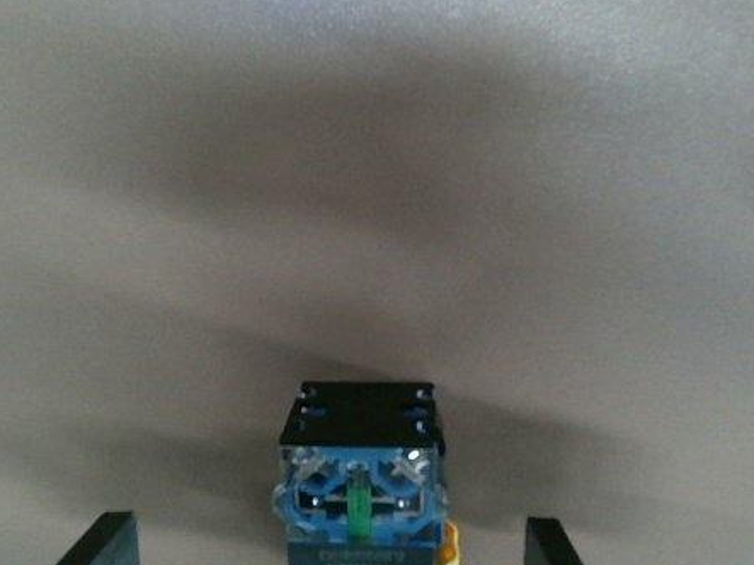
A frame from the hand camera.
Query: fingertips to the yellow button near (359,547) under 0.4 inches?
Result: No
